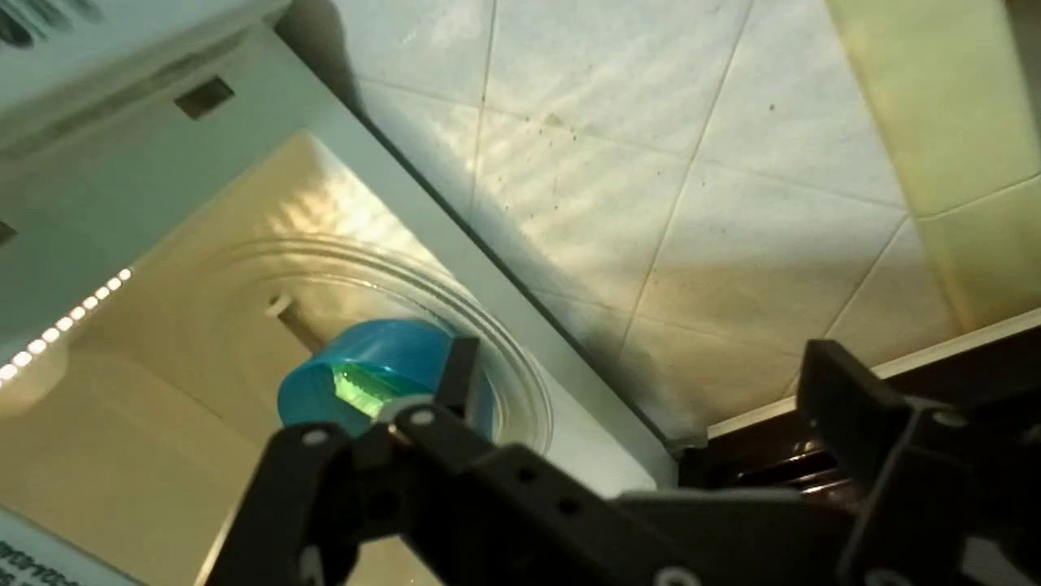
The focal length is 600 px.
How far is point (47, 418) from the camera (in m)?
0.38
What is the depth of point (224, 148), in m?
0.24
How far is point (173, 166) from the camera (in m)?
0.22
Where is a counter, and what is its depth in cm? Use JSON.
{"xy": [756, 244], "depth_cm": 31.7}
